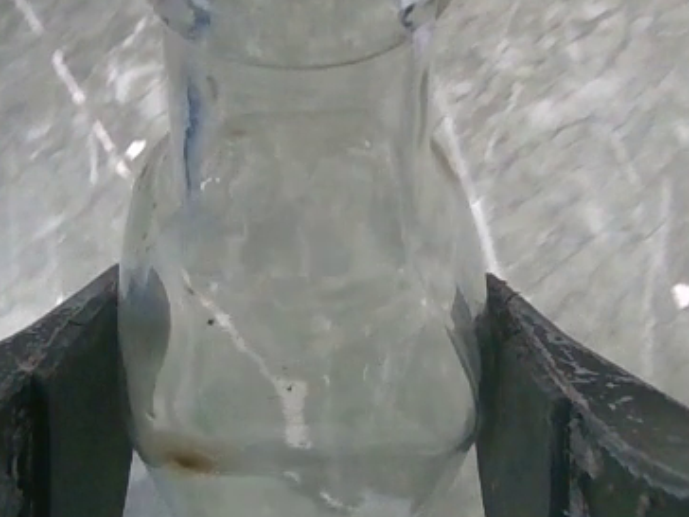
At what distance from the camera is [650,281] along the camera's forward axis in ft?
1.145

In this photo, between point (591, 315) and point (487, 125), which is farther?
point (487, 125)

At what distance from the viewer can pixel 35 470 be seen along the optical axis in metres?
0.087

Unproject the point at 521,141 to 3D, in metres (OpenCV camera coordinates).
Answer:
(0.081, -0.054, 0.369)

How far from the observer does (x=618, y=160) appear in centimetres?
36.9

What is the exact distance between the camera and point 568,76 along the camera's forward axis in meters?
0.384

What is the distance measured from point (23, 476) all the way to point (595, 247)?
30.5 cm

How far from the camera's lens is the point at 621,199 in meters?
0.362

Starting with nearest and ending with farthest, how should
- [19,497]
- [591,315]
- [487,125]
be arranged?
[19,497]
[591,315]
[487,125]

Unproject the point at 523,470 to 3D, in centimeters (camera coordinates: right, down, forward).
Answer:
(2.2, 2.6, 10.4)

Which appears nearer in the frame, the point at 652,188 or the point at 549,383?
the point at 549,383

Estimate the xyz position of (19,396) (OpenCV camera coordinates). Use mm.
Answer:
(-35, 15, 89)

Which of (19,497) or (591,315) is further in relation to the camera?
(591,315)

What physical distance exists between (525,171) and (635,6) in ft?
0.383

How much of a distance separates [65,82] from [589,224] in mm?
241

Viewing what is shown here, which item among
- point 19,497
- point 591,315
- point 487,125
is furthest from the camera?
point 487,125

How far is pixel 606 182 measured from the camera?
36.4 cm

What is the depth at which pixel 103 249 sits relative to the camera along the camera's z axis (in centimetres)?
33.5

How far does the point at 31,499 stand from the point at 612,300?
29.6 cm

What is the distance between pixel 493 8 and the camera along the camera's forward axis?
1.295 feet

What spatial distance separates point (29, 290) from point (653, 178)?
273mm

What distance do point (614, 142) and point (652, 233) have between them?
4.6 centimetres

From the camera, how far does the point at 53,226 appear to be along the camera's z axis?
33.7cm
